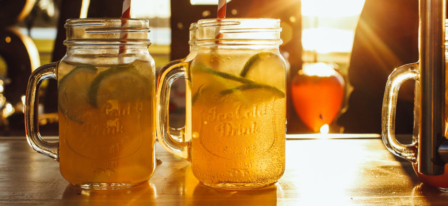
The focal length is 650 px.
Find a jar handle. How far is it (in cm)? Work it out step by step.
Pixel: (34, 111)
Edge pixels: (39, 67), (39, 152)
Apparent size = 152 - 67 = 85 px
True size: about 7.0 cm
Depth = focal length * true size / apparent size = 650 * 7.0 / 85 = 53.5 cm
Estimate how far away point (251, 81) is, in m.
0.51
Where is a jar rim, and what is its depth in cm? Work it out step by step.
Pixel: (107, 31)
Edge pixels: (66, 31), (150, 30)
Apparent size = sqrt((150 - 66)^2 + (31 - 30)^2) = 84 px
True size: about 6.7 cm
Depth = focal length * true size / apparent size = 650 * 6.7 / 84 = 51.8 cm
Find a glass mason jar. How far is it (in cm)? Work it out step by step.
Pixel: (100, 104)
Edge pixels: (97, 188), (104, 18)
Apparent size = sqrt((104 - 97)^2 + (188 - 18)^2) = 170 px
True size: about 13.4 cm
Depth = focal length * true size / apparent size = 650 * 13.4 / 170 = 51.2 cm
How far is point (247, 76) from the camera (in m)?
0.51
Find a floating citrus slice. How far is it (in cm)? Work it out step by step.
Pixel: (118, 86)
Edge pixels: (88, 91), (148, 81)
Apparent size = sqrt((148 - 88)^2 + (91 - 81)^2) = 61 px
True size: about 4.8 cm
Depth = focal length * true size / apparent size = 650 * 4.8 / 61 = 51.1 cm
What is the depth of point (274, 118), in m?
0.52
